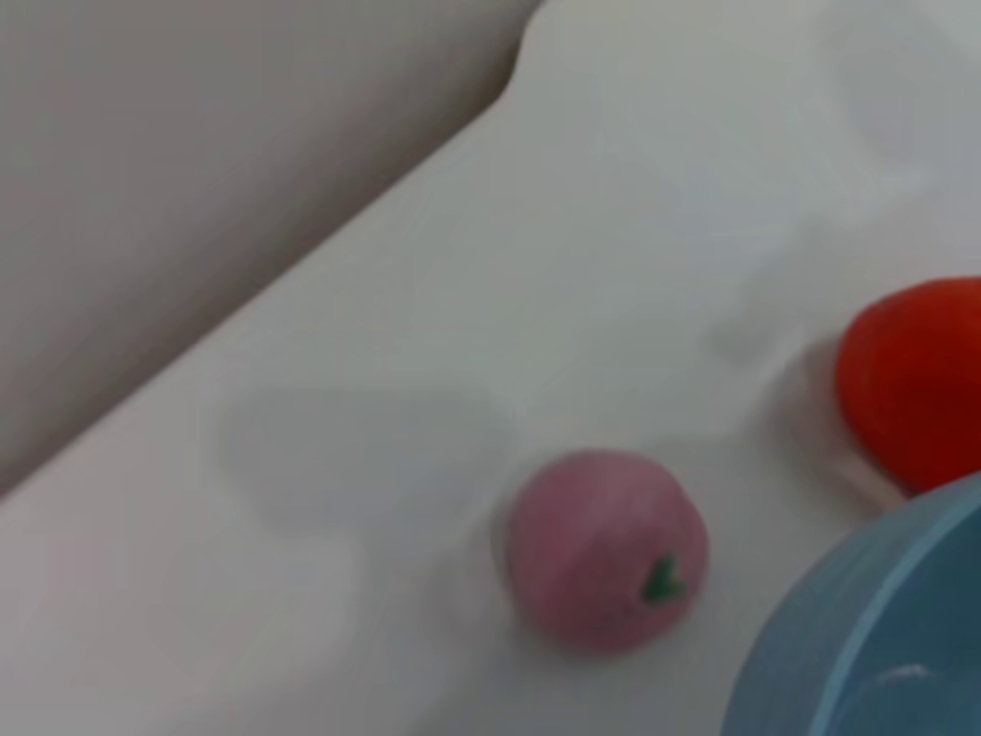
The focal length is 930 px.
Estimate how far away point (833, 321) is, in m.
0.364
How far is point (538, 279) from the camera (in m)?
0.374
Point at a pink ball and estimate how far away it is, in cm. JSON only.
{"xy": [607, 537], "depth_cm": 28.0}
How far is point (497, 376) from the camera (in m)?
0.356
